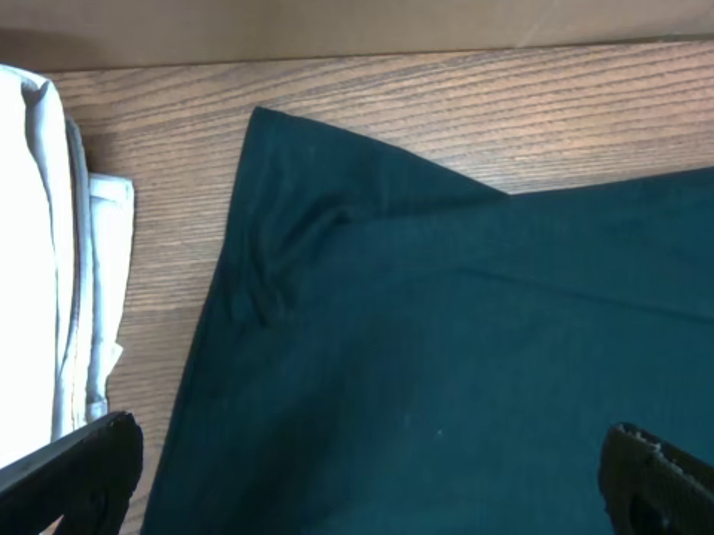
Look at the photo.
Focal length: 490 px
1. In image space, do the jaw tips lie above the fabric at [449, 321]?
no
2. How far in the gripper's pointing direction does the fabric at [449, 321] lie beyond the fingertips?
~207 mm
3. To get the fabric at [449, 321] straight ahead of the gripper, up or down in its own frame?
down
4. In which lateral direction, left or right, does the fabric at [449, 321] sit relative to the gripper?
right
